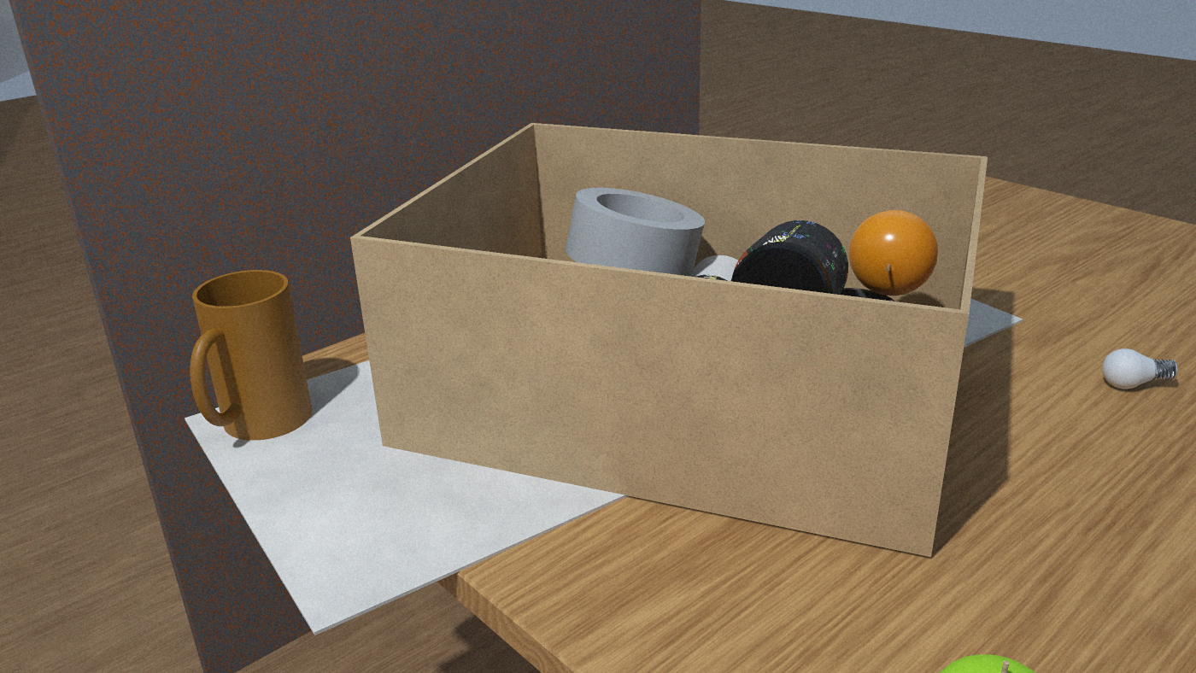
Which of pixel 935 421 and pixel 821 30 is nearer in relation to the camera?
pixel 935 421

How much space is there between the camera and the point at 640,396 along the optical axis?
653 millimetres

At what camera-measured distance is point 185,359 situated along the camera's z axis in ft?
3.851

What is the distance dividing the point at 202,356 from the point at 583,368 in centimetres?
27.6

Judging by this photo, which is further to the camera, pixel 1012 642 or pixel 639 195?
pixel 639 195

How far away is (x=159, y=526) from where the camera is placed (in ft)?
5.463

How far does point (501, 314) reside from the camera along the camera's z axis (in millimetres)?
664

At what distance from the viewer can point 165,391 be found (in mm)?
1169

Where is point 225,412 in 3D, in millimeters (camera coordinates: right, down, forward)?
(-279, 57, 748)

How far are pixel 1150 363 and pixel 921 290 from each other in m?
0.184

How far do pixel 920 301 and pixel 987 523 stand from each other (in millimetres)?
259

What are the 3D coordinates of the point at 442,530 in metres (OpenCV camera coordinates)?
(-0.104, 0.130, 0.665)

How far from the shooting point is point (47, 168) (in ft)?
11.497

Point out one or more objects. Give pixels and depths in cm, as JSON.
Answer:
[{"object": "bulb", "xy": [1135, 369], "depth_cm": 78.5}]

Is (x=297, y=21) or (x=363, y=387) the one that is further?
(x=297, y=21)

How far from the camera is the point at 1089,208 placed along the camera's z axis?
1.166m

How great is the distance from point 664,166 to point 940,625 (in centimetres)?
47.2

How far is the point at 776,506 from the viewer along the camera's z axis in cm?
65.2
